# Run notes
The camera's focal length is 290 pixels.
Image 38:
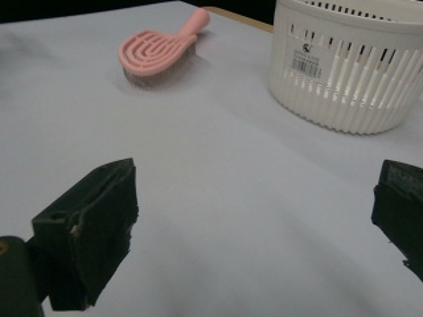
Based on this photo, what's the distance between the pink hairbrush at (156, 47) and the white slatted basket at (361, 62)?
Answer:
220mm
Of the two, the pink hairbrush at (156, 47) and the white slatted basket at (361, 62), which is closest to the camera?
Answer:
the white slatted basket
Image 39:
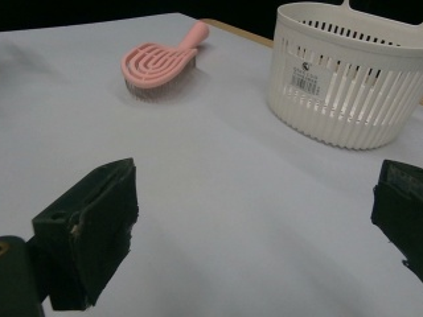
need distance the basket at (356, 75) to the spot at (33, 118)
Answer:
299mm
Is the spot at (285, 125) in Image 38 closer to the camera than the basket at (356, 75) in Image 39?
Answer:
no
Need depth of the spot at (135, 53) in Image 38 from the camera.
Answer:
322mm
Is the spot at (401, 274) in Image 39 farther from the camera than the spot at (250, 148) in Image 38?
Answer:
no
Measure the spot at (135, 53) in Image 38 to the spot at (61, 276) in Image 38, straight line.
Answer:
298mm
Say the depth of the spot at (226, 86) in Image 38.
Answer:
333mm
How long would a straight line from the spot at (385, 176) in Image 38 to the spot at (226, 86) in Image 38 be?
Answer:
268mm
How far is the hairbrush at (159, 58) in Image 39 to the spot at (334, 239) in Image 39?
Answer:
273mm
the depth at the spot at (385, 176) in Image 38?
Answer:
82mm
